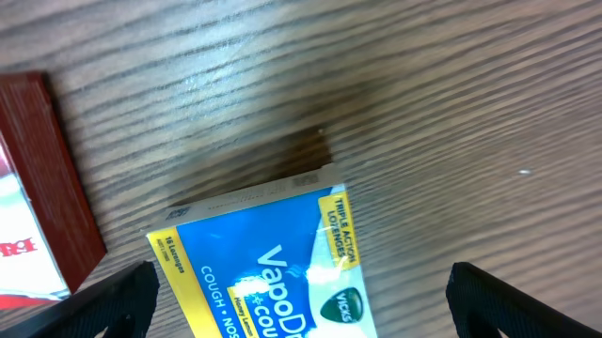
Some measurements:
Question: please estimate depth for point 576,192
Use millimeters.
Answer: Around 158 millimeters.

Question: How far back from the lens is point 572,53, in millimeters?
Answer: Around 136 millimeters.

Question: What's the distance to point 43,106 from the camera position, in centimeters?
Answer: Around 12.0 centimeters.

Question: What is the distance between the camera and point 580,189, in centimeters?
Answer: Around 15.8 centimeters.

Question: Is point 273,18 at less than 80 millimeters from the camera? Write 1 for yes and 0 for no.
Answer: 0

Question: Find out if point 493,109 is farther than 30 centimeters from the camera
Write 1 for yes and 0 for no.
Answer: 0

